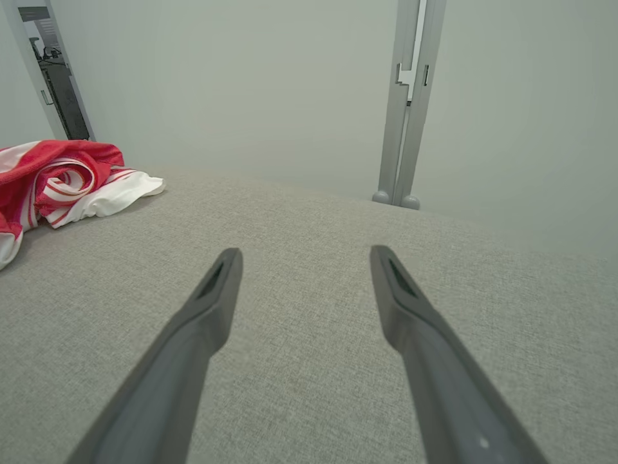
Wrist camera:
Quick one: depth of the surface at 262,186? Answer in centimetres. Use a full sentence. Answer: Looking through the camera, the surface at 262,186 is about 46.6 cm away.
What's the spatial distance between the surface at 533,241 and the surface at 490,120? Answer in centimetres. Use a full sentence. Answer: The straight-line distance between the surface at 533,241 and the surface at 490,120 is 33.4 cm.
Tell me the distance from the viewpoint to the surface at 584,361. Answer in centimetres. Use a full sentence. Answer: The camera is separated from the surface at 584,361 by 21.2 cm.
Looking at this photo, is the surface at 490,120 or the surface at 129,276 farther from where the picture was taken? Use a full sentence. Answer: Between the surface at 490,120 and the surface at 129,276, the more distant from the lens is the surface at 490,120.
